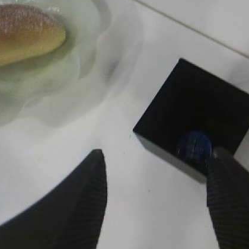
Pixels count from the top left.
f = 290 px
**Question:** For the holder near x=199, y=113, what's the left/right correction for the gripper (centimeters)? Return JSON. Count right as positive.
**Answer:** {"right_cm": 3.4}

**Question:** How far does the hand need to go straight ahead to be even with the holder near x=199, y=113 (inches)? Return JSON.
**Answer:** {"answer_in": 3.7}

